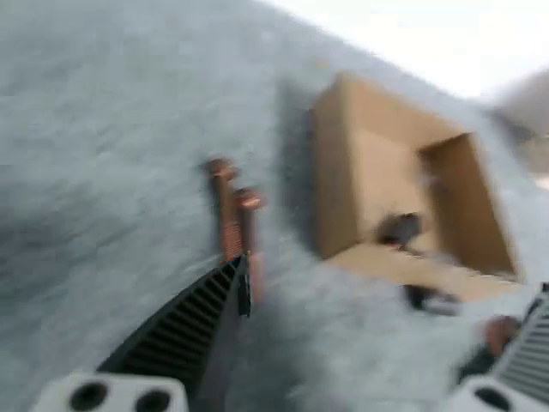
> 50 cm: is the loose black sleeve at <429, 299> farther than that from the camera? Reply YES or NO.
NO
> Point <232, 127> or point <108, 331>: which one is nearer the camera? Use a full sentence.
Of point <232, 127> and point <108, 331>, nearest the camera position is point <108, 331>.
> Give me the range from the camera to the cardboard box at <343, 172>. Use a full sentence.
The scene depth at the cardboard box at <343, 172> is 27.4 cm.
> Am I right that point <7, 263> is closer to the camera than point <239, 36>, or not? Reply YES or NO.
YES
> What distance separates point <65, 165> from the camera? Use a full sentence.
Along the camera's viewing axis, point <65, 165> is 22.7 cm out.
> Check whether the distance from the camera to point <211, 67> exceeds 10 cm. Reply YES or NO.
YES
